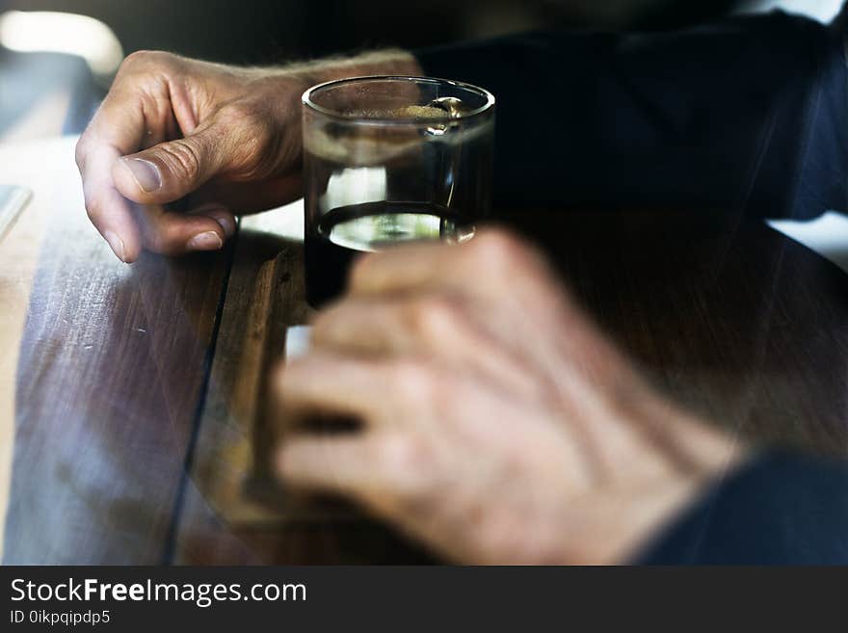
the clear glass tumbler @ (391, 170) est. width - 8.8 cm
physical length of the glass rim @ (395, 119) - 7.9 cm
